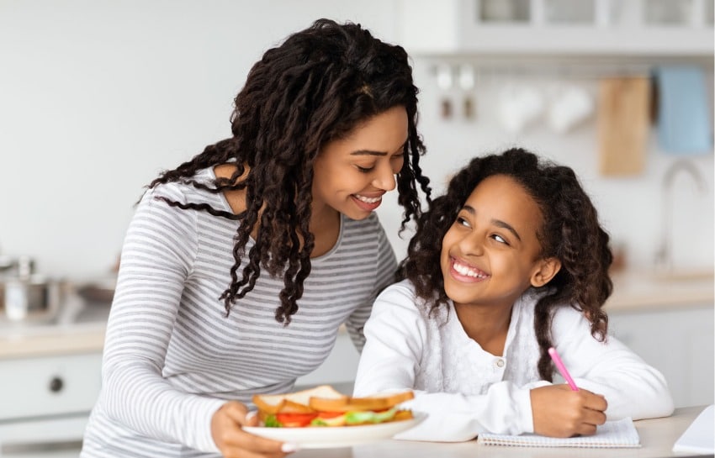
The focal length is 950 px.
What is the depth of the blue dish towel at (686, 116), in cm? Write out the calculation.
Edge pixels: (681, 66), (685, 155)
Physical size ~ 31.2 cm
Size in pixels = sqrt((685 - 681)**2 + (155 - 66)**2) = 89 px
Distance = focal length * physical size / size in pixels = 950 * 31.2 / 89 = 333.0 cm
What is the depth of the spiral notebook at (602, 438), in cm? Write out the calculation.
Edge pixels: (478, 434), (638, 434)
Physical size ~ 22.3 cm
Size in pixels = 638 - 478 = 160 px
Distance = focal length * physical size / size in pixels = 950 * 22.3 / 160 = 132.4 cm
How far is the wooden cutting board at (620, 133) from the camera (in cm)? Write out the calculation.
Edge pixels: (624, 76), (624, 177)
Physical size ~ 34.9 cm
Size in pixels = 177 - 76 = 101 px
Distance = focal length * physical size / size in pixels = 950 * 34.9 / 101 = 328.3 cm
